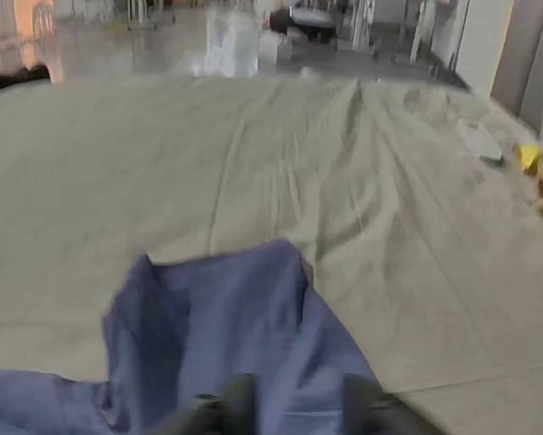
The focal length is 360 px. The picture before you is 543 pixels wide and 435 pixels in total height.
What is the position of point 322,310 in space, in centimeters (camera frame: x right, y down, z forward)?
(4.0, 7.3, 27.5)

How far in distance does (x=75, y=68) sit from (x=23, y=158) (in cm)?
328.6

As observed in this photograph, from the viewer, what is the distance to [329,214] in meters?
0.39

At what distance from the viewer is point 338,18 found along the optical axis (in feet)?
11.82

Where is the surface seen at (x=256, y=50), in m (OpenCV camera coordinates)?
(-0.163, -1.597, 3.219)

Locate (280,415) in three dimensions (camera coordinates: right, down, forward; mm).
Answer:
(4, 130, 213)

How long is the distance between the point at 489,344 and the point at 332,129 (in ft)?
1.35

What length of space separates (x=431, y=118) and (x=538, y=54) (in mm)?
308

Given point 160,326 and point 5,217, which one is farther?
point 5,217

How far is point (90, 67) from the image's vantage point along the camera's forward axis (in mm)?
3001

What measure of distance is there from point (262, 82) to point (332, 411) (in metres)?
0.71

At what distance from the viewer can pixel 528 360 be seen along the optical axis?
0.23m

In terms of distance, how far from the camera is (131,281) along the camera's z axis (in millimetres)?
289

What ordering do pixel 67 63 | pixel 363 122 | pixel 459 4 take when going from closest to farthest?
pixel 363 122
pixel 459 4
pixel 67 63

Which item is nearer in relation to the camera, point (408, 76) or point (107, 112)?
point (107, 112)

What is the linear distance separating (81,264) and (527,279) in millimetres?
452

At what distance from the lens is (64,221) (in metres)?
0.37

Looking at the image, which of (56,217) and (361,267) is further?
(56,217)

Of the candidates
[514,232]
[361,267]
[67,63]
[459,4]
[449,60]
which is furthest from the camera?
[67,63]

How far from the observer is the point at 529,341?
0.25 metres

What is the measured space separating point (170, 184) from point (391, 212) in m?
0.26

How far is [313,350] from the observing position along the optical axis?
24.5 cm

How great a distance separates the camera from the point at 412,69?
304.6cm
